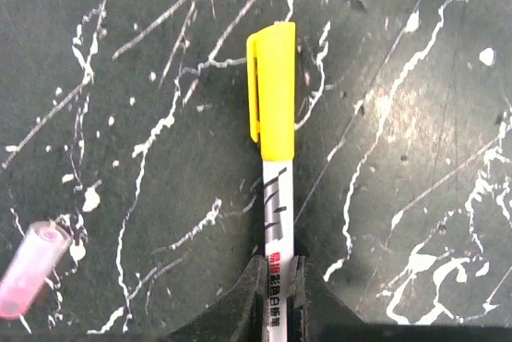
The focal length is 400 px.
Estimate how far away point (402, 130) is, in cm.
13.6
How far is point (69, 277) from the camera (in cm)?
15.6
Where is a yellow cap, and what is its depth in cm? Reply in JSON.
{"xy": [273, 42], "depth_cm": 11.8}
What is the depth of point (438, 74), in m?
0.131
